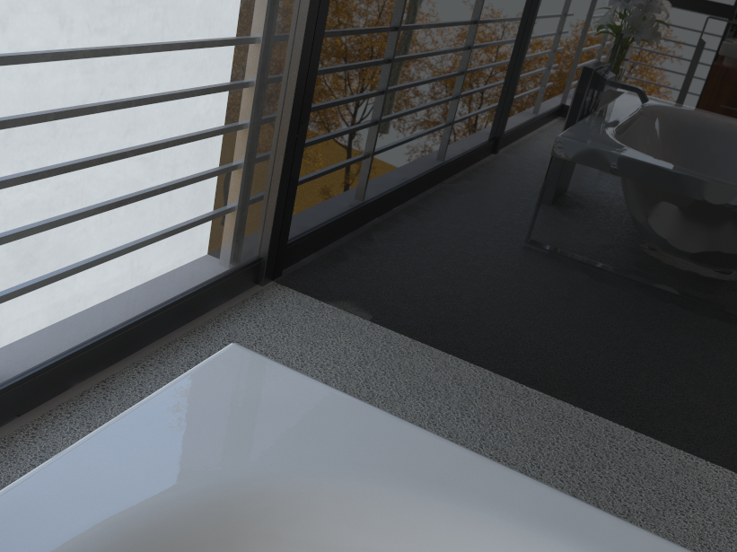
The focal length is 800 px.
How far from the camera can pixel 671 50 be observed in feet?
6.48

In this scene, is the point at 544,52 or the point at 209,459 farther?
the point at 544,52

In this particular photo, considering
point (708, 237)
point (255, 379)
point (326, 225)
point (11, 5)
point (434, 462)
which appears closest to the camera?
point (434, 462)

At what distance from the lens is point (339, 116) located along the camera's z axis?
2.41 m

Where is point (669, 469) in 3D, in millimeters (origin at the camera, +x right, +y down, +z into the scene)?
(803, 518, 2163)

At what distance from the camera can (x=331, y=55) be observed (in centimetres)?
236

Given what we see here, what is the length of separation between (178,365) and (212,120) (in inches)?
76.9

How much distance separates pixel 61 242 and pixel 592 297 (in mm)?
2097

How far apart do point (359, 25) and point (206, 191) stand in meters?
1.70

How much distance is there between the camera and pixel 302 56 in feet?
7.69

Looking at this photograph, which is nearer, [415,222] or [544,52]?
[544,52]

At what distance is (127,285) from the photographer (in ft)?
11.5

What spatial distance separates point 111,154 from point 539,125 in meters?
3.46

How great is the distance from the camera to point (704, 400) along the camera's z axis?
2.20 m

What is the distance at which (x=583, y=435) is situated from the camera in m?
2.23

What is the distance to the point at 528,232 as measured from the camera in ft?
7.44

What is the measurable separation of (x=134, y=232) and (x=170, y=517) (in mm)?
2767

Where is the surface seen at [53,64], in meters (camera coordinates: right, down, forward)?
(-1.21, -0.82, 3.02)

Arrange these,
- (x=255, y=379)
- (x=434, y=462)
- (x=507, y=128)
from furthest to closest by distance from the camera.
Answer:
1. (x=507, y=128)
2. (x=255, y=379)
3. (x=434, y=462)

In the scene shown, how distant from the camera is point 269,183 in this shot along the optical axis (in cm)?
607

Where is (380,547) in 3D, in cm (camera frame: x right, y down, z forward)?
(1, 35, 102)

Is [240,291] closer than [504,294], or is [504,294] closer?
[504,294]

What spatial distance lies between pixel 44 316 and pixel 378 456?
241cm
